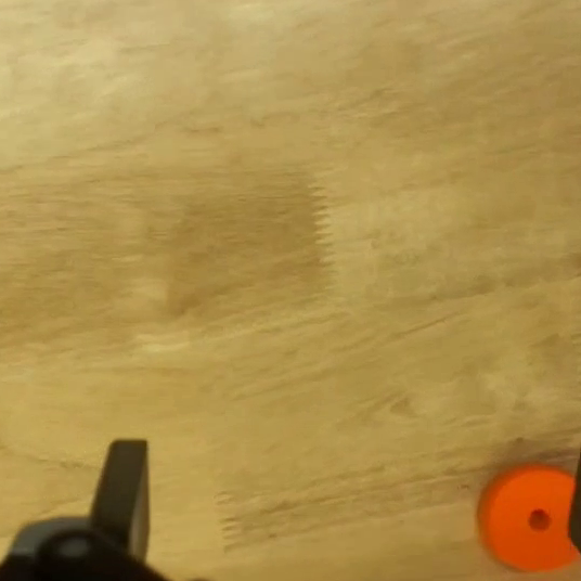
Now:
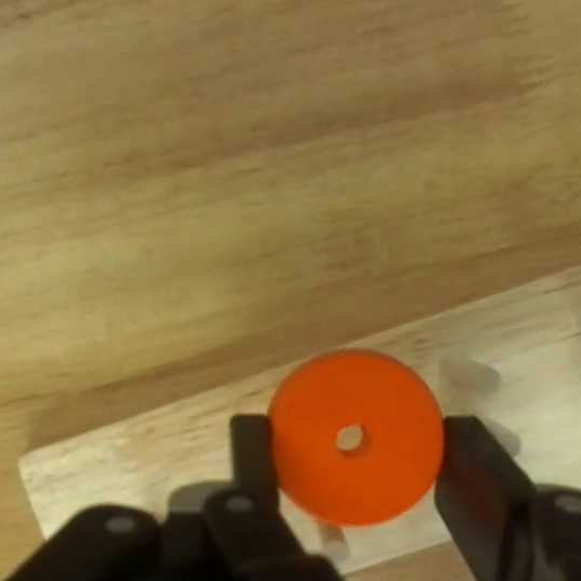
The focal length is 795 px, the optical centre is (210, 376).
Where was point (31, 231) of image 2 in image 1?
out of view
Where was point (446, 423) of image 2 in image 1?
on the gripper
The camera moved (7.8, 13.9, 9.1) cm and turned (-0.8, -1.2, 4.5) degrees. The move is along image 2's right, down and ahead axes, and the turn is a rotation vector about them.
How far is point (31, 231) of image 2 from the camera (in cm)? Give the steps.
Match in image 1: out of view, so can't triangulate
Depth by eye ≈ 20.0 cm
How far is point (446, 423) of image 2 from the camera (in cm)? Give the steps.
Match in image 1: it moves with the camera, so can't triangulate
Depth by eye ≈ 16.4 cm
